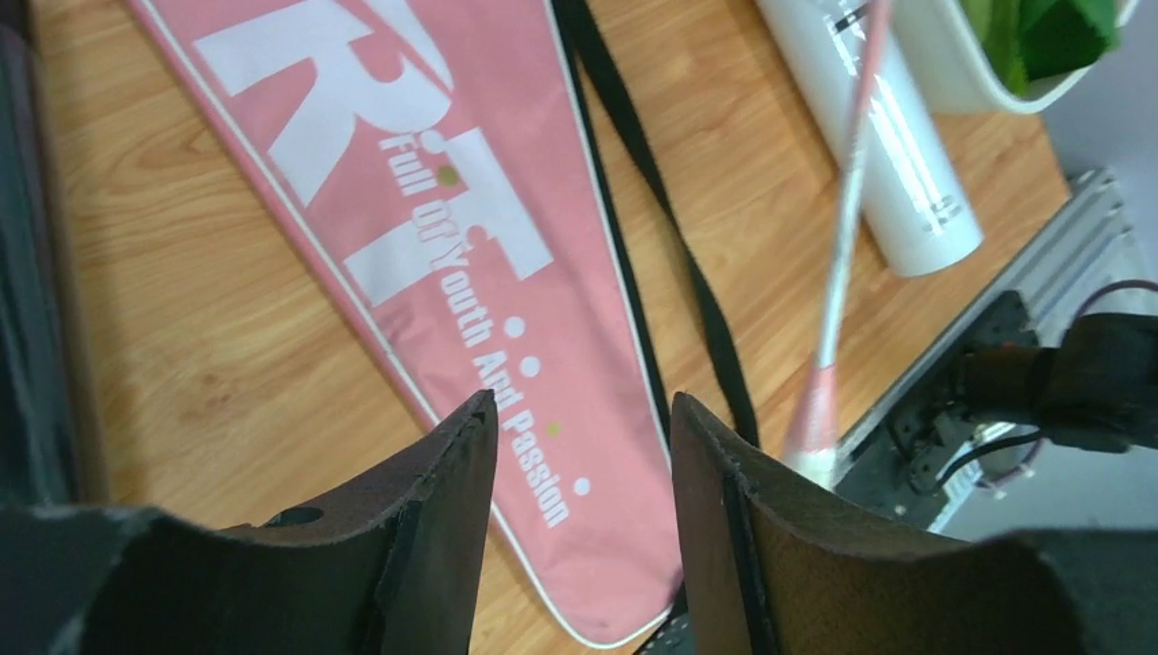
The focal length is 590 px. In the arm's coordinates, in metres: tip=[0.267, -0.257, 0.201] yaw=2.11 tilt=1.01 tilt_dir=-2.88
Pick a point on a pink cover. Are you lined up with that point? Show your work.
Pink cover: at (392, 109)
Going straight down, the gripper lands at: (445, 381)
Error right in the image: about -0.035 m
Error up in the image: about 0.136 m
Image right, in the arm's axes = (cos(yaw), sin(yaw)) = (cos(2.11), sin(2.11)) = (-0.513, 0.858)
Image up, in the arm's axes = (-sin(yaw), cos(yaw)) = (-0.858, -0.513)
Move = error right * image right + error up * image up = -0.035 * (-0.513, 0.858) + 0.136 * (-0.858, -0.513) = (-0.099, -0.100) m
Target = tip + move = (0.267, -0.257) + (-0.099, -0.100) = (0.168, -0.357) m
Length of the move = sqrt((-0.099)^2 + (-0.100)^2) = 0.141 m
Lined up (within 0.02 m)? 0.141 >= 0.02, so no
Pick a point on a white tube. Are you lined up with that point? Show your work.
White tube: at (918, 212)
Going straight down, the gripper lands at: (445, 381)
Error right in the image: about 0.312 m
Error up in the image: about 0.121 m
Image right, in the arm's axes = (cos(yaw), sin(yaw)) = (cos(2.11), sin(2.11)) = (-0.513, 0.858)
Image up, in the arm's axes = (-sin(yaw), cos(yaw)) = (-0.858, -0.513)
Move = error right * image right + error up * image up = 0.312 * (-0.513, 0.858) + 0.121 * (-0.858, -0.513) = (-0.264, 0.206) m
Target = tip + move = (0.267, -0.257) + (-0.264, 0.206) = (0.003, -0.051) m
Length of the move = sqrt((-0.264)^2 + 0.206^2) = 0.335 m
Lined up (within 0.02 m)? 0.335 >= 0.02, so no
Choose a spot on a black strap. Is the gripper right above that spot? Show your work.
Black strap: at (585, 47)
Going straight down, the gripper lands at: (445, 381)
Error right in the image: about 0.075 m
Error up in the image: about 0.201 m
Image right, in the arm's axes = (cos(yaw), sin(yaw)) = (cos(2.11), sin(2.11)) = (-0.513, 0.858)
Image up, in the arm's axes = (-sin(yaw), cos(yaw)) = (-0.858, -0.513)
Move = error right * image right + error up * image up = 0.075 * (-0.513, 0.858) + 0.201 * (-0.858, -0.513) = (-0.211, -0.039) m
Target = tip + move = (0.267, -0.257) + (-0.211, -0.039) = (0.056, -0.296) m
Length of the move = sqrt((-0.211)^2 + (-0.039)^2) = 0.215 m
Lined up (within 0.02 m)? 0.215 >= 0.02, so no
